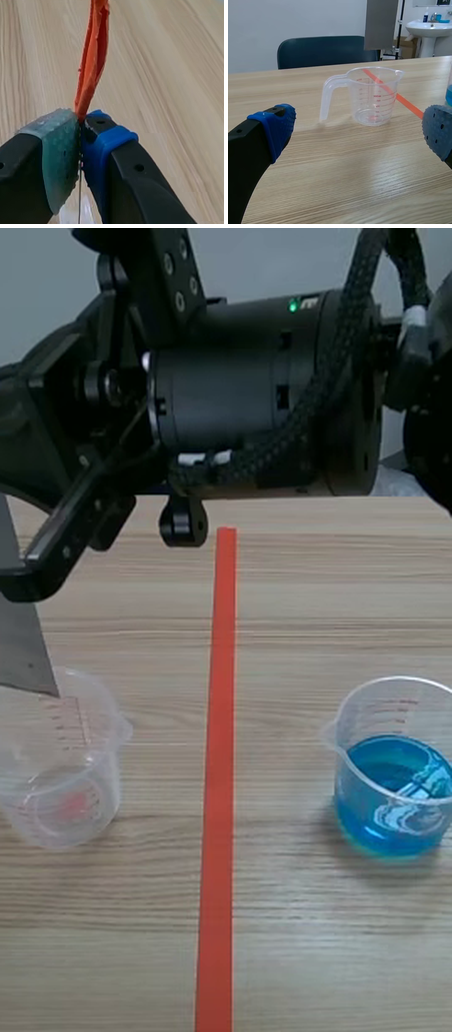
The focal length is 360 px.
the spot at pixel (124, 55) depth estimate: 580 mm
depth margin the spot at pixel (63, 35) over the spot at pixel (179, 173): 157 mm
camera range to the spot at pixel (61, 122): 111 mm
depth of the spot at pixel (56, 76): 531 mm
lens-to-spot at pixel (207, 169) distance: 448 mm
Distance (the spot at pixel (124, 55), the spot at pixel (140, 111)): 121 mm
